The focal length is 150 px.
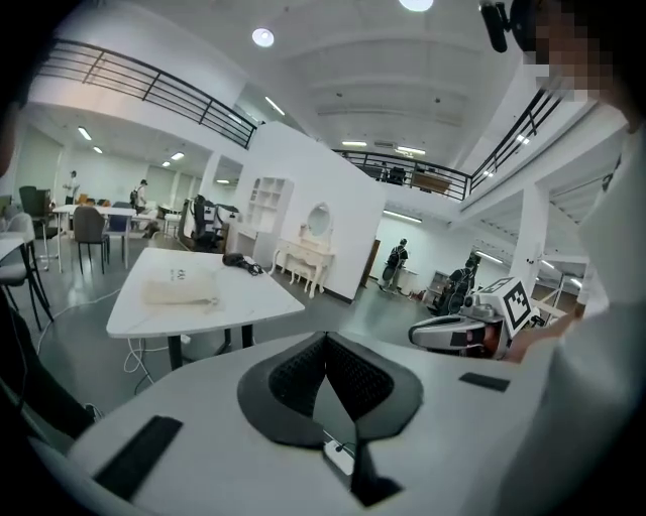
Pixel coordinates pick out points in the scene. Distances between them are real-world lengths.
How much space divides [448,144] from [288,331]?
27.224 ft

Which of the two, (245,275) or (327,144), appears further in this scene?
(327,144)

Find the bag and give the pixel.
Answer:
(180, 293)

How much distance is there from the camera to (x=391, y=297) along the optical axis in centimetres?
379.7

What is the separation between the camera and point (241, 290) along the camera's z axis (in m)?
0.634

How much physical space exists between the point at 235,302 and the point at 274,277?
2376 millimetres

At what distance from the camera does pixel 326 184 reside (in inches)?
110.96

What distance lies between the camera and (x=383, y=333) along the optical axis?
2037 millimetres

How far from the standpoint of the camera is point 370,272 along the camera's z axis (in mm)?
5154

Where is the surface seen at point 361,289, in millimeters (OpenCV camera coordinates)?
(948, 810, 3728)

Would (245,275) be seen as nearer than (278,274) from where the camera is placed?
Yes

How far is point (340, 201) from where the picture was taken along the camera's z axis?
2.724 m

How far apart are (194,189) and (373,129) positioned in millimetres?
9817

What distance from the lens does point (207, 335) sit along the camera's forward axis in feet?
3.517

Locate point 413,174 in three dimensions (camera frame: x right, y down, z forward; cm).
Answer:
(249.7, -233.1, 361.3)

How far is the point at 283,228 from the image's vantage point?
3242mm

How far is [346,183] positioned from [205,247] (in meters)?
3.029

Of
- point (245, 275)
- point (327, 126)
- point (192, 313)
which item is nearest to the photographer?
point (192, 313)
